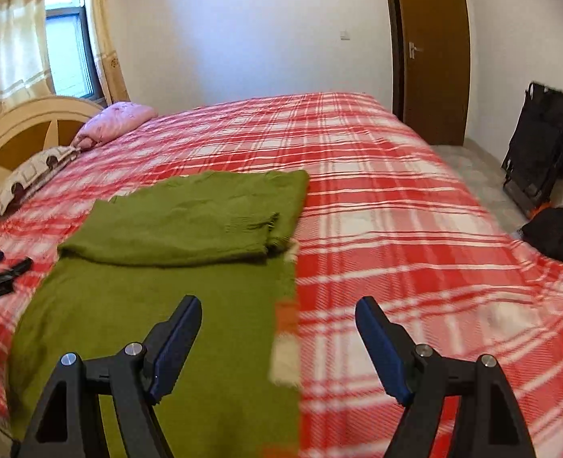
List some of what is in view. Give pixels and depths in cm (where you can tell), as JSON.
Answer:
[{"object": "pink pillow", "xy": [118, 120], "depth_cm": 119.8}, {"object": "cream round headboard", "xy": [13, 136]}, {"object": "patterned pillow", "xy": [29, 181]}, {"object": "ribbed cuff", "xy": [251, 225], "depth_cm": 29.6}, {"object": "dark bag", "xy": [560, 229]}, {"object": "brown door", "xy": [431, 48], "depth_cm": 145.9}]

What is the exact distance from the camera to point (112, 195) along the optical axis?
493 mm

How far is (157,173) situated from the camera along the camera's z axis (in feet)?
1.728

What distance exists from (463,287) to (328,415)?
17.8 centimetres

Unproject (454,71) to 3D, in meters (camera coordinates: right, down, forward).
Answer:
(1.669, -1.513, 1.563)

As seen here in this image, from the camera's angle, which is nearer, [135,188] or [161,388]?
[161,388]

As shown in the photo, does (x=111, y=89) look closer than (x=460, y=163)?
Yes

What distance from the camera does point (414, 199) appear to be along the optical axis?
32.2 centimetres

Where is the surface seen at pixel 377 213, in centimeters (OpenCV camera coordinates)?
(12.7, -2.1, 31.0)

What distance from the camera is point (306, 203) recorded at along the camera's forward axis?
1.144ft

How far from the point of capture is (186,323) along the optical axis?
0.095m

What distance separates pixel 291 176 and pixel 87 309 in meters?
0.337

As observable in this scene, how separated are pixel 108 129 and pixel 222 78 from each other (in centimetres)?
129.1

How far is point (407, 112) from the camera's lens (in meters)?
1.906

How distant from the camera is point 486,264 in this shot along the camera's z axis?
0.211m

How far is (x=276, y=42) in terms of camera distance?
5.750 feet

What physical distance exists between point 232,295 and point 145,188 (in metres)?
0.356

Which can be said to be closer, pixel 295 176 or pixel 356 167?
pixel 295 176
